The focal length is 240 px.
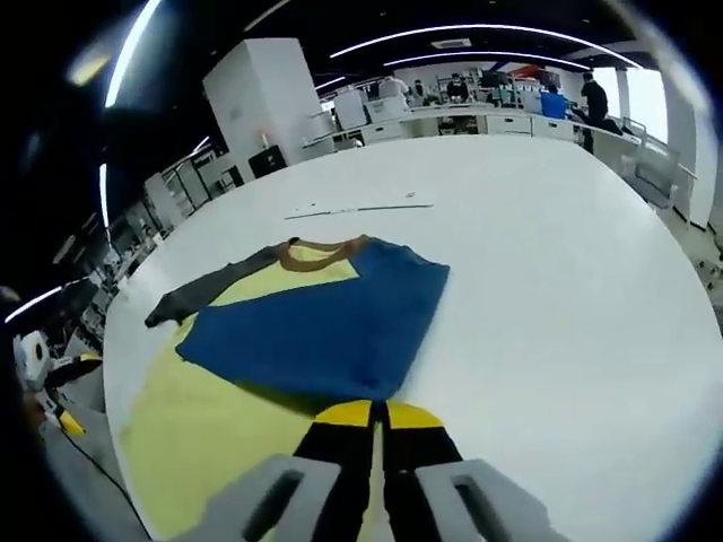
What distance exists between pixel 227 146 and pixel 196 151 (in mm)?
3591

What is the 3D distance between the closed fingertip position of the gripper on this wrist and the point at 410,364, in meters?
0.030

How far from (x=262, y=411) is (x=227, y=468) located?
0.204 ft

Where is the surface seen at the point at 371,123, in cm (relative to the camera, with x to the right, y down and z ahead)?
(-2.5, -159.5, 189.5)

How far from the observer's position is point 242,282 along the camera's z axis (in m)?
0.306

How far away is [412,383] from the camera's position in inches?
5.87

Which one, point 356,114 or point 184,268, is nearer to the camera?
point 184,268

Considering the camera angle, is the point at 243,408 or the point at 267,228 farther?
the point at 267,228

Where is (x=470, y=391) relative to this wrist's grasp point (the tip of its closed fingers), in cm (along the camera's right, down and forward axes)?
(5.0, 0.9, 0.5)

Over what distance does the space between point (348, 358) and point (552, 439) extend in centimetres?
15.2

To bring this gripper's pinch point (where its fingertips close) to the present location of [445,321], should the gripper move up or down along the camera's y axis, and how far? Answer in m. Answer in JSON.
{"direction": "up", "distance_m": 0.031}

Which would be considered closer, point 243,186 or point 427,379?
point 427,379

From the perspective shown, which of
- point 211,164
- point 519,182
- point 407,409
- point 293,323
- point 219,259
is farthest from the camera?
point 211,164

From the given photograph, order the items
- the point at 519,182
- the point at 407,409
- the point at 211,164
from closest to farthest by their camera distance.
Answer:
the point at 407,409 → the point at 519,182 → the point at 211,164

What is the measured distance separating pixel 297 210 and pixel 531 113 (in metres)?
2.268

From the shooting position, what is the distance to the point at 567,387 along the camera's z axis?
0.108 m

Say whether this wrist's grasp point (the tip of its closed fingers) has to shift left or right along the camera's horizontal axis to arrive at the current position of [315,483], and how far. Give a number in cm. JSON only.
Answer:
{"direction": "left", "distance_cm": 2.7}

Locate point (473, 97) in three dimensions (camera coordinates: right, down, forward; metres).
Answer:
(2.228, -4.270, 3.676)

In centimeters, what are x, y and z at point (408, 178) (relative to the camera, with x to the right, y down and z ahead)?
(6.8, -21.5, 42.6)

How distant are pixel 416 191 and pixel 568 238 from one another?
0.250 m

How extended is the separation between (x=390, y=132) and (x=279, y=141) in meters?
1.268

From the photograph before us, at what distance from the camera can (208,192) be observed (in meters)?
4.877

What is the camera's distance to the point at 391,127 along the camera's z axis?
5.921 feet

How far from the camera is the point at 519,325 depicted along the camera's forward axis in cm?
15.4

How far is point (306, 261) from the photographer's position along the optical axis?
288mm

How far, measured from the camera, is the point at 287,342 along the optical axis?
0.196 metres

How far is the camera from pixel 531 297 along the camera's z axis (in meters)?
0.168
